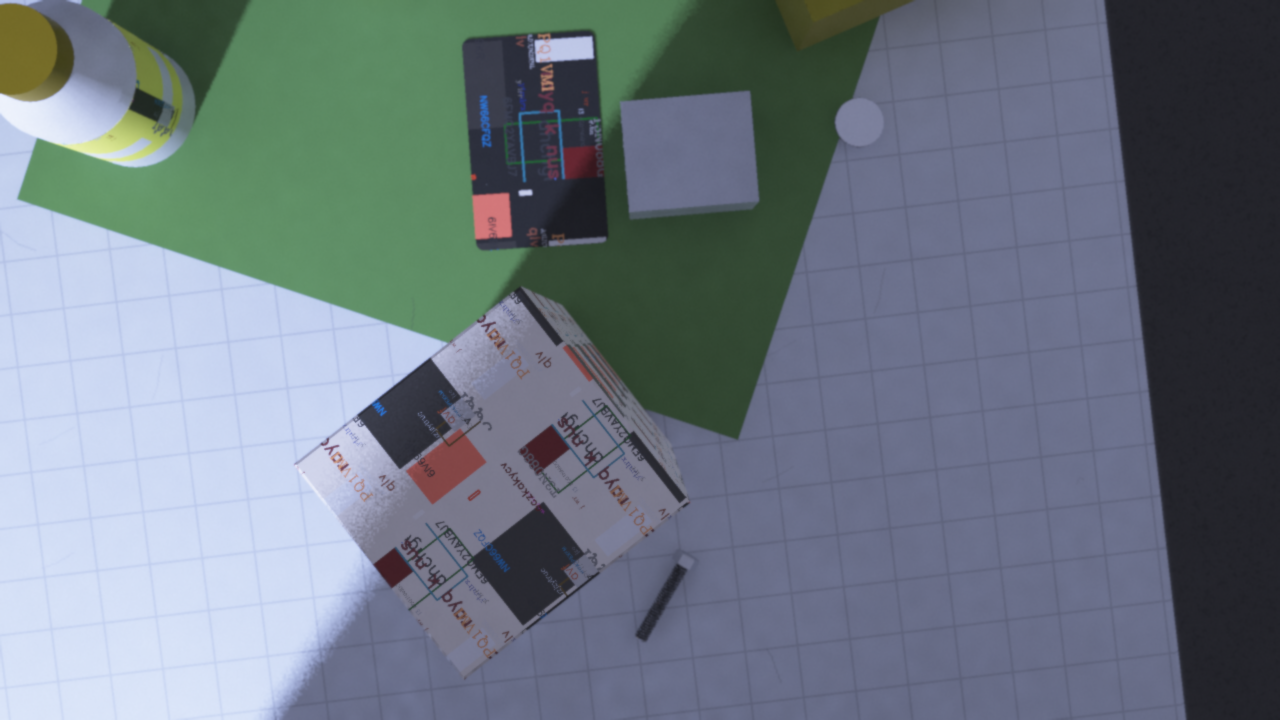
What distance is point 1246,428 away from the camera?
1.140 metres

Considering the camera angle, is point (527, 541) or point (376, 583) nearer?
point (527, 541)

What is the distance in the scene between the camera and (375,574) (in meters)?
0.532

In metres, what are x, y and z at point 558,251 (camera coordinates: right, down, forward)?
(-0.033, -0.044, 0.529)

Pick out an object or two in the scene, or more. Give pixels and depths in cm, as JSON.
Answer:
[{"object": "box", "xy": [498, 477], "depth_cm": 33.8}, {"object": "block", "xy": [689, 155], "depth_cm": 49.8}]

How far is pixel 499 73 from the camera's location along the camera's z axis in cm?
52.7

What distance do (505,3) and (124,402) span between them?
0.738 feet

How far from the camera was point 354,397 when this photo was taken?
0.531 meters

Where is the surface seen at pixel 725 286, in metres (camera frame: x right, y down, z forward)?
(0.035, -0.030, 0.530)

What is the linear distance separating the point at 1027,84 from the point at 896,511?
7.18 inches

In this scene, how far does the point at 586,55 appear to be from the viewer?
52.7 centimetres

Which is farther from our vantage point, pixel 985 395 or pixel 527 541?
pixel 985 395

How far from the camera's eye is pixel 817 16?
0.479 metres

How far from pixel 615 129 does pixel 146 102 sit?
0.179 m

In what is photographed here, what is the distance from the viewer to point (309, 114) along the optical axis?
52.8cm

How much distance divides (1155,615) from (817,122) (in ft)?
0.804

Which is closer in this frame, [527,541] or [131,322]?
[527,541]

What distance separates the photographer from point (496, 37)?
0.527 metres
